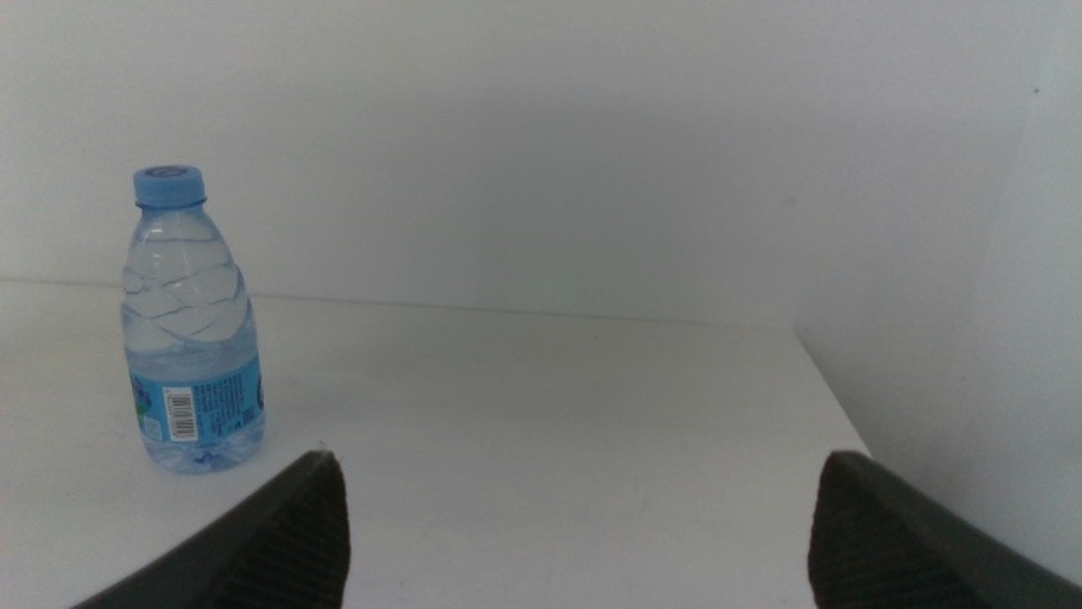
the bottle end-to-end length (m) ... 0.166
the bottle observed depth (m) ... 0.392
